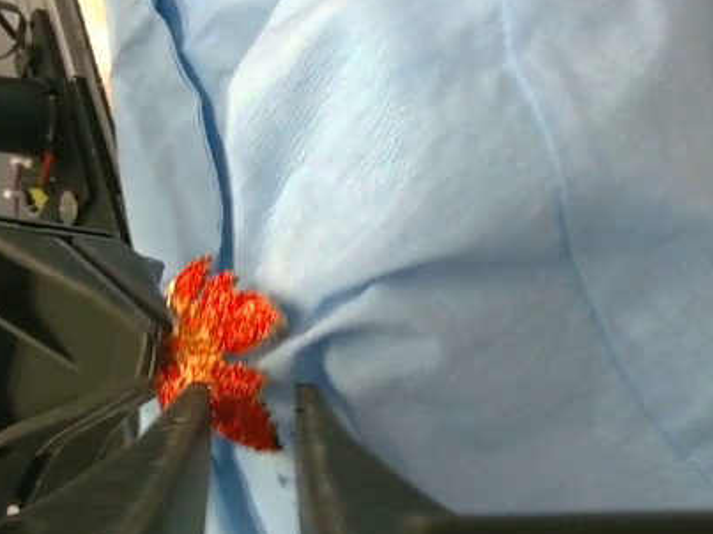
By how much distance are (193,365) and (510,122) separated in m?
0.093

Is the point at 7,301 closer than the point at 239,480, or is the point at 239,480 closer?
the point at 7,301

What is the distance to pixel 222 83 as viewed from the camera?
1.293 feet

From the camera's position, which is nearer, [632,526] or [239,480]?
[632,526]

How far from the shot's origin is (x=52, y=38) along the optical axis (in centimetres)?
57.7

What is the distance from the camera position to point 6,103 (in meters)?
0.523

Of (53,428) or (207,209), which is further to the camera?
(207,209)

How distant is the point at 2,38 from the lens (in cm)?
66.7

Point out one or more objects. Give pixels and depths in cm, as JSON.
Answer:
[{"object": "flower", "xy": [211, 343], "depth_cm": 15.2}, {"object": "shirt", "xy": [506, 145], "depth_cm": 17.0}]

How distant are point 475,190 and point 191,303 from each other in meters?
0.072

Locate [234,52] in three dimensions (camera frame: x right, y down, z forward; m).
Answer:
(-0.068, -0.118, 0.384)

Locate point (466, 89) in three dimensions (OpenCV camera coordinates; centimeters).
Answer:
(2.5, -4.2, 17.0)

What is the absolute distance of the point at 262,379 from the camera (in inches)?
5.78

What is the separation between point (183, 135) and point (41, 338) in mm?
260

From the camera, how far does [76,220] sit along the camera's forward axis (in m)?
0.547

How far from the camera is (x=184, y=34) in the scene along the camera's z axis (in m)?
0.412

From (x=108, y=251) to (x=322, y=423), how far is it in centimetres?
11.4

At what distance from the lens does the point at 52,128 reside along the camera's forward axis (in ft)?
1.825
